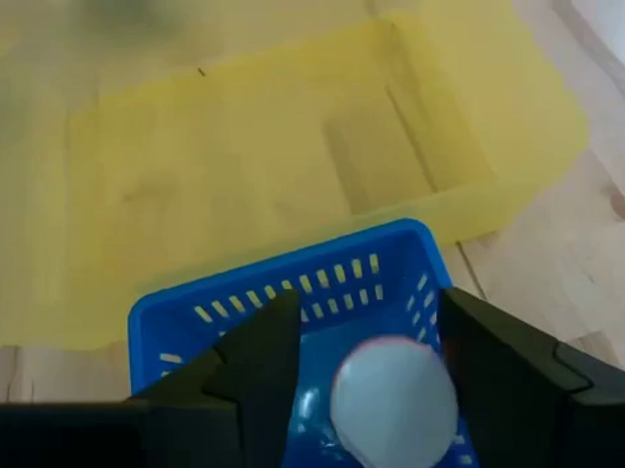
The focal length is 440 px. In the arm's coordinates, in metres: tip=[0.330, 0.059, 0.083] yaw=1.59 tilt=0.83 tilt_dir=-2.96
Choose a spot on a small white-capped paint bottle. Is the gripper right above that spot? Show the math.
Small white-capped paint bottle: pixel (395, 400)
Where the gripper would land: (398, 370)
Gap right in the picture ≈ 0.003 m
Gap up in the picture ≈ -0.022 m
Picture right, in the arm's axes = (cos(yaw), sin(yaw)) = (cos(1.59), sin(1.59)) = (-0.019, 1.000)
Picture up, in the arm's axes = (-sin(yaw), cos(yaw)) = (-1.000, -0.019)
Move = gap right × picture right + gap up × picture up = 0.003 × (-0.019, 1.000) + (-0.022) × (-1.000, -0.019) = (0.022, 0.003) m
Target = tip + move = (0.330, 0.059) + (0.022, 0.003) = (0.352, 0.062) m
Distance to move = √(0.022² + 0.003²) = 0.022 m
Lined up (within 0.02 m)? 0.022 ≥ 0.02, so no
